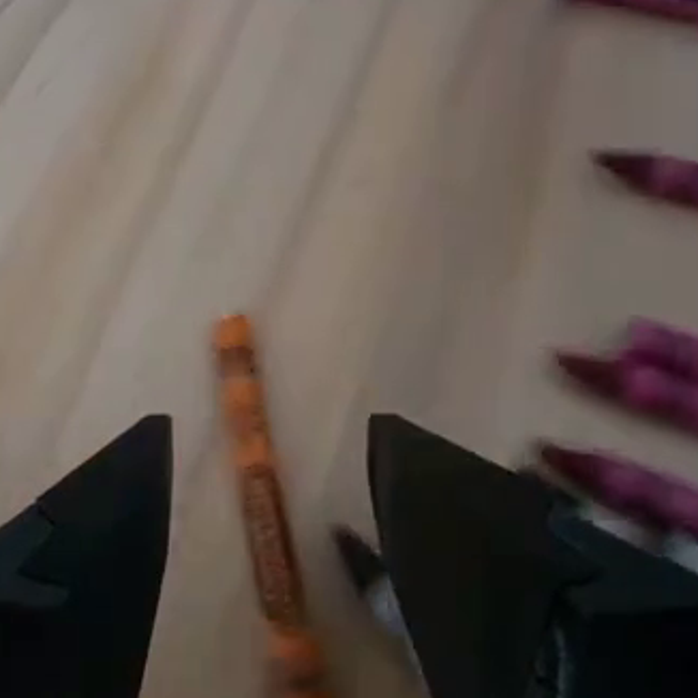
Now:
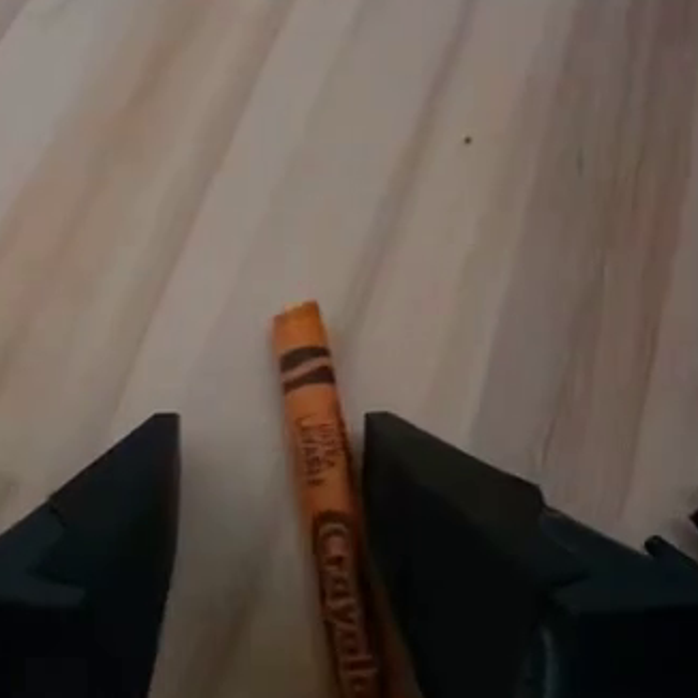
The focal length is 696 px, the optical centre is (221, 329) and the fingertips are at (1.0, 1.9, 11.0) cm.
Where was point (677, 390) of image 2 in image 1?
[518, 367]
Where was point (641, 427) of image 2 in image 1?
[487, 397]
